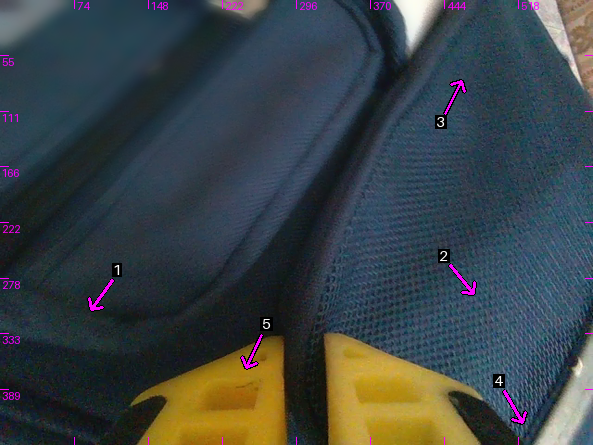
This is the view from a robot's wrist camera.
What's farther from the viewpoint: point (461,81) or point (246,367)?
Point (461,81)
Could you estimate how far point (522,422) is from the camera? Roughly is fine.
125 mm
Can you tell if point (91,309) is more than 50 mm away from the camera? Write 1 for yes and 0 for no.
1
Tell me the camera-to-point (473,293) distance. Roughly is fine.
126 mm
